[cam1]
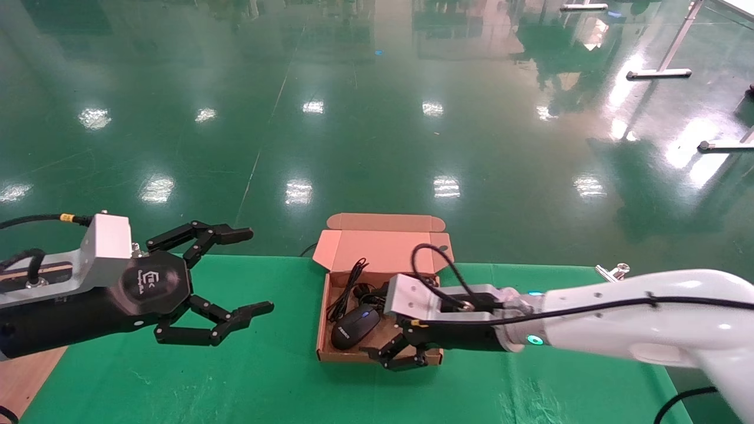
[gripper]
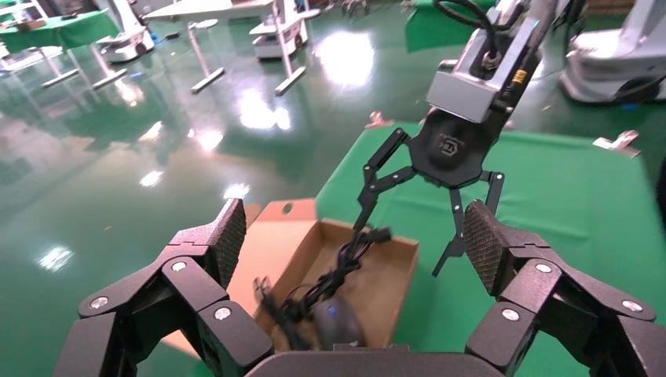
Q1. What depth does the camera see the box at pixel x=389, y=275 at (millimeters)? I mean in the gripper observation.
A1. 557 mm.

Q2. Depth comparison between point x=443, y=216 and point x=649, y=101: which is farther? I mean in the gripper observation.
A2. Point x=649, y=101.

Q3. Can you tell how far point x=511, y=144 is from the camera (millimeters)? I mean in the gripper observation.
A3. 777 mm.

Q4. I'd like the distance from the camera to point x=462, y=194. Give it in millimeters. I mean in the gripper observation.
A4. 683 mm.

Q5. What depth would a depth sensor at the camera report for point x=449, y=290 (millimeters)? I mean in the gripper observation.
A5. 531 mm.

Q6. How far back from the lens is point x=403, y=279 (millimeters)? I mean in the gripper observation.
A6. 547 mm.

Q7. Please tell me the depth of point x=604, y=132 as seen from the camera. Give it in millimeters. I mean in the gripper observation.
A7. 2072 mm.

